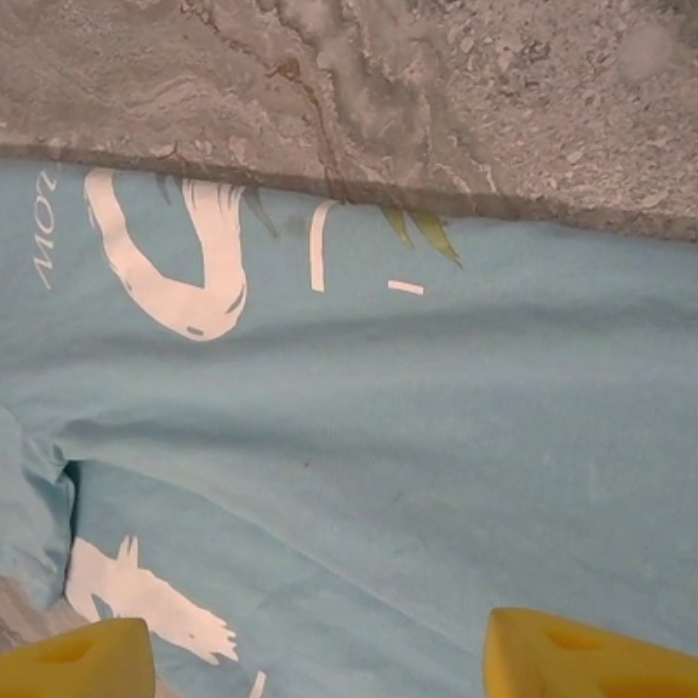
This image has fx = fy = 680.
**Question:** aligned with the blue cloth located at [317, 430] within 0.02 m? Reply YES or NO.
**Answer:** NO.

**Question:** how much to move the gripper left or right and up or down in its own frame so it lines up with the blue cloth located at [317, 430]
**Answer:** Right 0.002 m; down 0.043 m.

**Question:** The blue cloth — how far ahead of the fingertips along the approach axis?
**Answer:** 0.139 m.

